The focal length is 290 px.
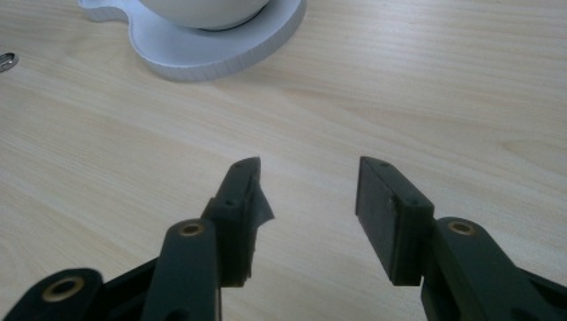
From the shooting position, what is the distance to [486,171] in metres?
0.163

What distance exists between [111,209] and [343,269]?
0.156m

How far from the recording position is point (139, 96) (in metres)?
0.243

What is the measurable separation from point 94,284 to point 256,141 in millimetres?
150

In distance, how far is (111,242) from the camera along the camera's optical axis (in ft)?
0.607

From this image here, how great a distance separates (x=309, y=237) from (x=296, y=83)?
0.114 m

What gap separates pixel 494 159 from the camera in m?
0.165

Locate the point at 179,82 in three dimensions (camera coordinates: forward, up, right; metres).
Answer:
(0.242, 0.065, -0.086)

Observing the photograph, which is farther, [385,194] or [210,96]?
[210,96]

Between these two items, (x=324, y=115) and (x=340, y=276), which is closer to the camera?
(x=340, y=276)

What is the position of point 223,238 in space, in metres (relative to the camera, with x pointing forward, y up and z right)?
(0.073, -0.020, -0.015)

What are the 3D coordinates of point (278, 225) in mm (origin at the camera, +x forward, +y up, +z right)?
(171, -38, -2)

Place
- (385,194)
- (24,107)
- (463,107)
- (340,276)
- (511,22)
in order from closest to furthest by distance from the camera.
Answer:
(385,194), (340,276), (463,107), (511,22), (24,107)

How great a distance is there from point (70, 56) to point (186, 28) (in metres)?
0.136

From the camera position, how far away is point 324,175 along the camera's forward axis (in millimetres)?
180

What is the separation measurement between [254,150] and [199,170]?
40mm

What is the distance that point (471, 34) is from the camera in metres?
0.209

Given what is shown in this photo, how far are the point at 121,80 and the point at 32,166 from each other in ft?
0.320

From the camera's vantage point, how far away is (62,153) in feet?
0.752

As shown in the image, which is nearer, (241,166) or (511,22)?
(241,166)

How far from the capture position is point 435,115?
0.184m

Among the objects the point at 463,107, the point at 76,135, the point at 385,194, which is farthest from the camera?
the point at 76,135

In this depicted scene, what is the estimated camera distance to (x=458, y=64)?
0.651 ft
